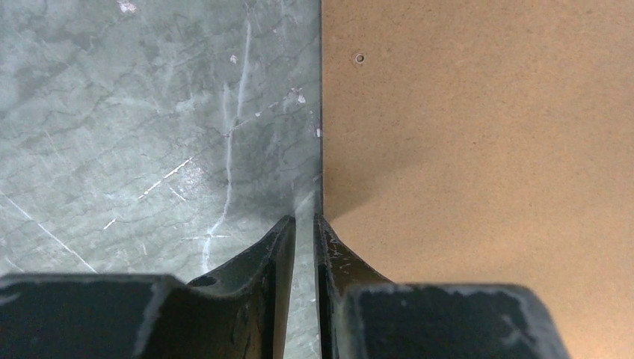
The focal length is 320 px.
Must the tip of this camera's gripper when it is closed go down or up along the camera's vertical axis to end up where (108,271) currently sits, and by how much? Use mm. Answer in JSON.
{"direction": "down", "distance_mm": 23}

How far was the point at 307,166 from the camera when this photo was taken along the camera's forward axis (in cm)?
13.7

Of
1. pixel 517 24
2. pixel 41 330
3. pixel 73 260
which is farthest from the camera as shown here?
pixel 73 260

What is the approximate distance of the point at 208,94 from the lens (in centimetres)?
11.3

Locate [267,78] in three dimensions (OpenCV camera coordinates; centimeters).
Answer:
(-1.7, -3.6, 11.4)

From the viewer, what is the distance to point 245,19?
0.103 m

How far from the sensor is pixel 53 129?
0.356 feet

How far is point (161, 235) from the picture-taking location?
14.1cm

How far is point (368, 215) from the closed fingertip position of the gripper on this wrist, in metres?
0.031

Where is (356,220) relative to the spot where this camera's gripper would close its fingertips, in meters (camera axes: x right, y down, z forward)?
(0.025, 0.001, 0.004)

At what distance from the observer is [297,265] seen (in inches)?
6.63

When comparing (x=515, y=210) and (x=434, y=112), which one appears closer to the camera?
(x=434, y=112)

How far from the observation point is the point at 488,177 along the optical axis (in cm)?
14.6

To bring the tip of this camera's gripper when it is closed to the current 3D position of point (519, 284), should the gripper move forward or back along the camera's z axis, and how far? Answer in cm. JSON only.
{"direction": "forward", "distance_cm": 3.6}

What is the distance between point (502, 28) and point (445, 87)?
0.089 feet

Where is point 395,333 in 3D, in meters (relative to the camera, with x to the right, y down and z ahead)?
(0.008, 0.014, 0.031)

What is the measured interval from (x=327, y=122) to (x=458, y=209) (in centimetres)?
7.8

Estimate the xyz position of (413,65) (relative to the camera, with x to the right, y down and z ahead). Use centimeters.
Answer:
(3.6, -4.3, 11.9)

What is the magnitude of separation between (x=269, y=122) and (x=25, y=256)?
0.384ft

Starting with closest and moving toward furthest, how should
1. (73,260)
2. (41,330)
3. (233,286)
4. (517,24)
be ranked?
(41,330)
(233,286)
(517,24)
(73,260)

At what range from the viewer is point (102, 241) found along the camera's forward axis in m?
0.137

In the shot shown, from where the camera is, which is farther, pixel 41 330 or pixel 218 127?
pixel 218 127

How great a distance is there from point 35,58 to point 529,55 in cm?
16.8

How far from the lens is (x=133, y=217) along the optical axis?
0.134 meters

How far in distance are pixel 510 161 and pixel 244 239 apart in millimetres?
126

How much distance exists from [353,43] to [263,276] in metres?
0.083
